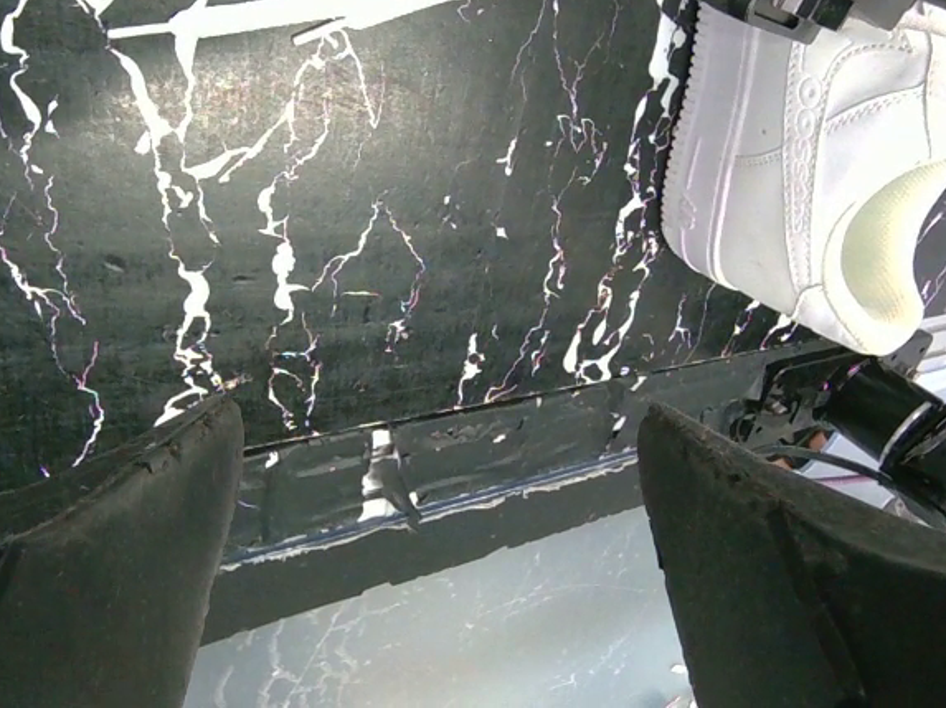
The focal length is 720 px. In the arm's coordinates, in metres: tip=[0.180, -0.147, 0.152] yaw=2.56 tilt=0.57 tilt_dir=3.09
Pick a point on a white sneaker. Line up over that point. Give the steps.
White sneaker: pixel (834, 129)
Going straight down, the gripper lands at: (251, 173)
Offset right in the picture ≈ 0.199 m
Offset up in the picture ≈ 0.008 m
Picture right, in the arm's axes = (cos(yaw), sin(yaw)) = (cos(2.56), sin(2.56)) = (-0.836, 0.549)
Picture up, in the arm's axes = (-sin(yaw), cos(yaw)) = (-0.549, -0.836)
Move = offset right × picture right + offset up × picture up = 0.199 × (-0.836, 0.549) + 0.008 × (-0.549, -0.836) = (-0.171, 0.103) m
New position = tip + move = (0.180, -0.147) + (-0.171, 0.103) = (0.009, -0.044) m
Distance to move = √((-0.171)² + 0.103²) = 0.200 m
Lined up before the move (within 0.02 m)? 0.200 ≥ 0.02, so no
